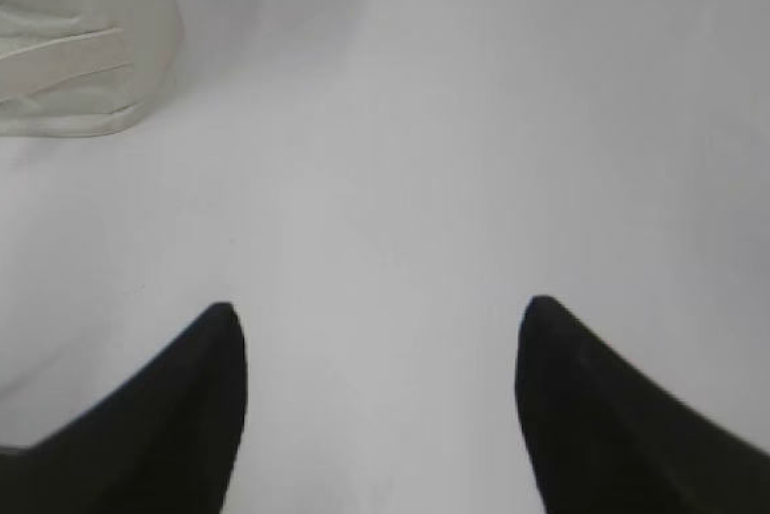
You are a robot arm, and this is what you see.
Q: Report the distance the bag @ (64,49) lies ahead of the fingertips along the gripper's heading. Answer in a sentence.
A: Counting only the direction the gripper points, the bag @ (64,49) is ahead of the jaw tips by 31.6 cm.
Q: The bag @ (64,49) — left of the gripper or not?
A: yep
